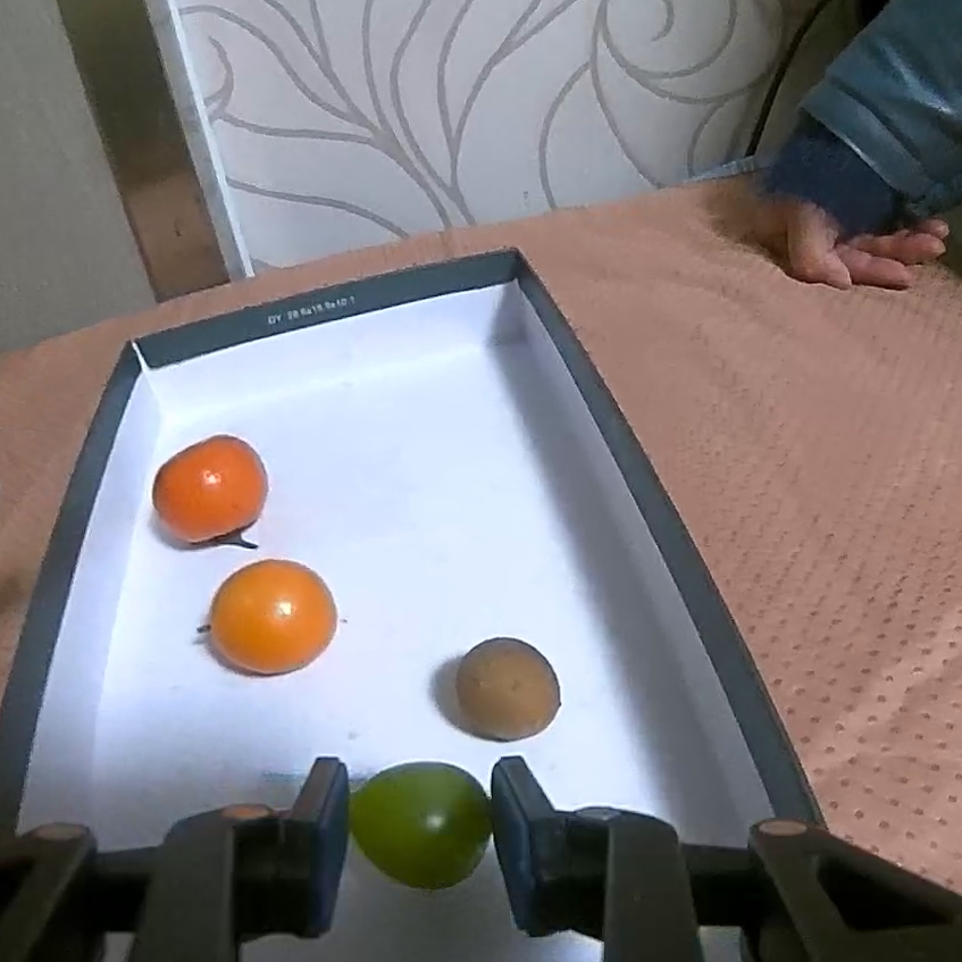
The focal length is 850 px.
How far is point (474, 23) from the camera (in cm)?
49.1
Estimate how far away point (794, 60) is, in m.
0.470
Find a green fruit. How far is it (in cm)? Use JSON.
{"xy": [416, 818], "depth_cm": 13.9}
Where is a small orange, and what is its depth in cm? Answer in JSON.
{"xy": [272, 613], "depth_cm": 22.6}
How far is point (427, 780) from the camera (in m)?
0.144
